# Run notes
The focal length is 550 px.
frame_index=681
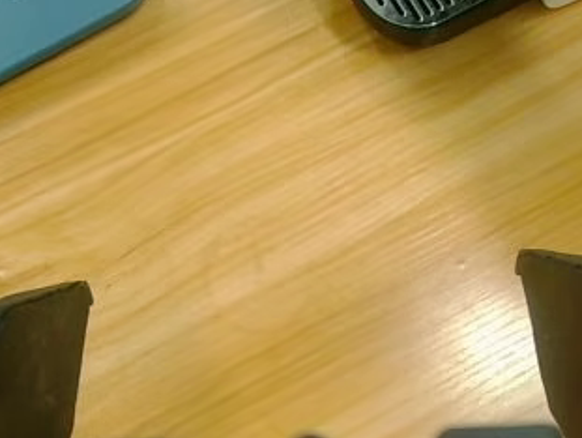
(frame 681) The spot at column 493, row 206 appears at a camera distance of 30cm.
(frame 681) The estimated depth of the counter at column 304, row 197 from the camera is 29cm.
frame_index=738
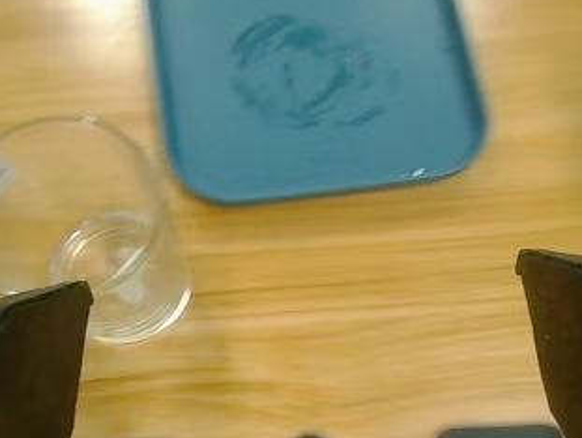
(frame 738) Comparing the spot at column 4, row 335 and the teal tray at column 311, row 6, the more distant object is the teal tray at column 311, row 6.
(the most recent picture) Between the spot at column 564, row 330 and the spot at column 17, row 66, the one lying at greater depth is the spot at column 17, row 66.
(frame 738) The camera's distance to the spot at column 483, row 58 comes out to 33cm.
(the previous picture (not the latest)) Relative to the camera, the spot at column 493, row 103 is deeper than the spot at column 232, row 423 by 5cm.
